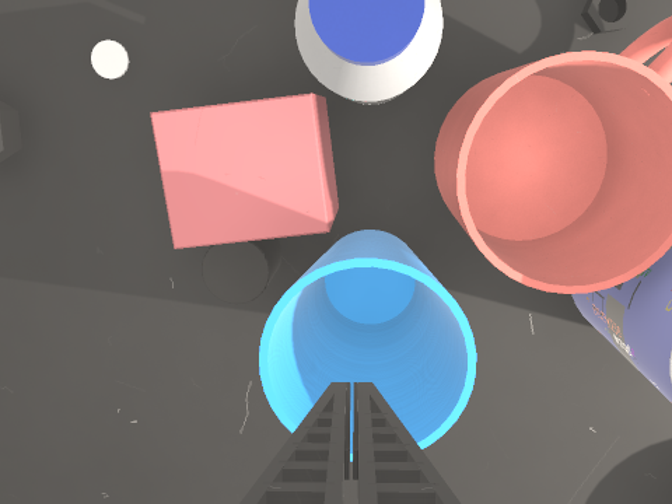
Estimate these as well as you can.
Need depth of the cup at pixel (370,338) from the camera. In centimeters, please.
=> 31.5 cm
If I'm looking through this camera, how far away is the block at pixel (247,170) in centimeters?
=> 25.1 cm
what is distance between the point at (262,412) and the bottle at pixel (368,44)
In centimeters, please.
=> 23.6 cm
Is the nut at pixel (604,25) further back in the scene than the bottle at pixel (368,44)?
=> yep
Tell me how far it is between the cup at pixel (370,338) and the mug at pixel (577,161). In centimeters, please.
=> 13.2 cm
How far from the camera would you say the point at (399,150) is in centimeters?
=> 31.5 cm
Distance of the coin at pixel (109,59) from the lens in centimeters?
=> 31.3 cm
